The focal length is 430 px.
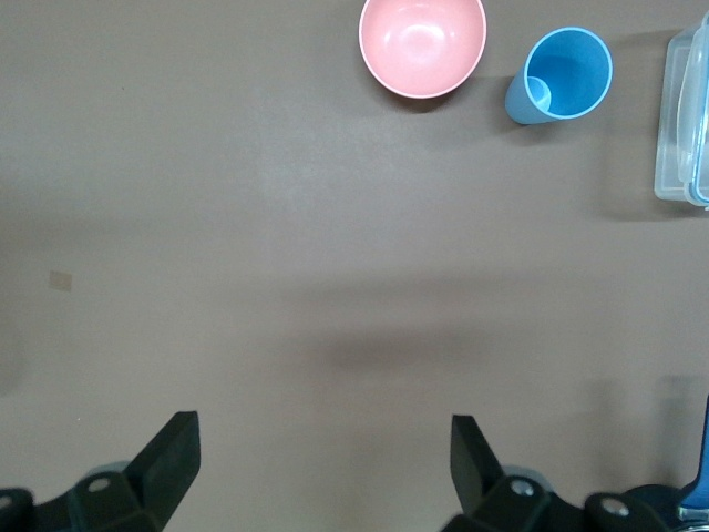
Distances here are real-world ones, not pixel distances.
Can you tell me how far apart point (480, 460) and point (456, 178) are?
17.61 inches

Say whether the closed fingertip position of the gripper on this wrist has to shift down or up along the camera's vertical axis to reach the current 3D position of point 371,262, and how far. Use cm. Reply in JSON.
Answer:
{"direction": "up", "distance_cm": 6.7}

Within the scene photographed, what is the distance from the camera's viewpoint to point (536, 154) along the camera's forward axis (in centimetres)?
51.8

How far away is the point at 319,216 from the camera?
1.760 ft

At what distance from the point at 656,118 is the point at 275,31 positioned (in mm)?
467

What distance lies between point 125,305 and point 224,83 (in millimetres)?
312

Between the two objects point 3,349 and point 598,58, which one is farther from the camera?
point 3,349

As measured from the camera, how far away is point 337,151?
1.721ft

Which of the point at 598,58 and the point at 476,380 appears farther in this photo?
the point at 476,380

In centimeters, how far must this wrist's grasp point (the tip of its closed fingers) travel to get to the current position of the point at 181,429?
5.4

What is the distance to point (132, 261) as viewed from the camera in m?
0.552

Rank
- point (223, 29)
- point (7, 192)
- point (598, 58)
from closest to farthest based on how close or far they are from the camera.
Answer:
point (598, 58)
point (223, 29)
point (7, 192)

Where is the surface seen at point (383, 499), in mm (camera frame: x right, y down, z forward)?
(37, 321, 590)

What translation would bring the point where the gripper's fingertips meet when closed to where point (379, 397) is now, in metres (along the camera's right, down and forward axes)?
(0.040, 0.112, 0.404)

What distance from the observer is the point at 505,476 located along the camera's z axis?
0.362 ft

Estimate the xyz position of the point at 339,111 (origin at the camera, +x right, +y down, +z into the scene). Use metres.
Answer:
(-0.022, -0.189, 0.518)

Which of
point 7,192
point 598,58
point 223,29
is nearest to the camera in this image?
point 598,58

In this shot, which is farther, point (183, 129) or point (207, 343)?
point (207, 343)

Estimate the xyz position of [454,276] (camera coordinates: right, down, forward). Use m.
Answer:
(0.123, 0.011, 0.542)

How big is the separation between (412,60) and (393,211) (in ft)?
0.577

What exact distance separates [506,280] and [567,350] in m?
0.124

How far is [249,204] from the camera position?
53.7cm

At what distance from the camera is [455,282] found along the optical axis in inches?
21.38

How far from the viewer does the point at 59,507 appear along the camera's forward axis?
0.102 metres

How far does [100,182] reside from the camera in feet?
1.769

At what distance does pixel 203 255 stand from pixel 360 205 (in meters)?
0.211

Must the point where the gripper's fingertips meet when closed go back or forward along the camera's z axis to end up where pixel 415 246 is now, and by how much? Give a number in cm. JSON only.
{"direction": "forward", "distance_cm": 37.4}
